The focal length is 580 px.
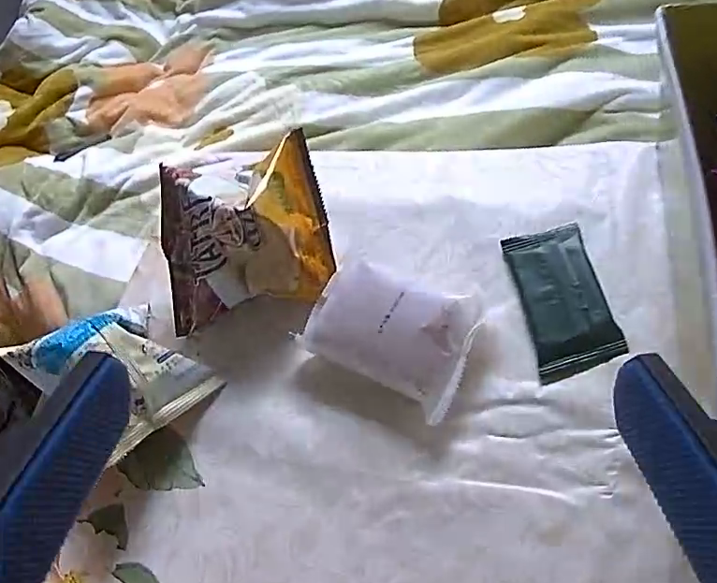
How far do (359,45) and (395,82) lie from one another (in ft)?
0.382

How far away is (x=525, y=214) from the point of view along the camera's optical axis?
0.346 metres

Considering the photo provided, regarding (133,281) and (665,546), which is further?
(133,281)

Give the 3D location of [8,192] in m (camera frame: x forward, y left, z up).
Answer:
(0.775, 0.553, 0.135)

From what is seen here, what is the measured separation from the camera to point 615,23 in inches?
25.41

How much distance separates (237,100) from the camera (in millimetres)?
777

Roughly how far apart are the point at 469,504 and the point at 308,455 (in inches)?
3.74

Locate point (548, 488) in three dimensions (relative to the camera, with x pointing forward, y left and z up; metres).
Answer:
(0.270, -0.094, -0.104)

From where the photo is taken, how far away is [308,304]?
0.365 metres

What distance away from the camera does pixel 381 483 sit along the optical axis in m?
0.299

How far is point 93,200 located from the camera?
77.4 cm

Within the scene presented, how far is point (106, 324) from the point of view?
1.042ft

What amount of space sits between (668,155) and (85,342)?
13.80 inches

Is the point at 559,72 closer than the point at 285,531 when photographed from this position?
No

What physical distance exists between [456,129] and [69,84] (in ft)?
2.256

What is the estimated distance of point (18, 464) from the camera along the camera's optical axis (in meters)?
0.078

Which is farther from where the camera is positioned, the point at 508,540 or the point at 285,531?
the point at 285,531
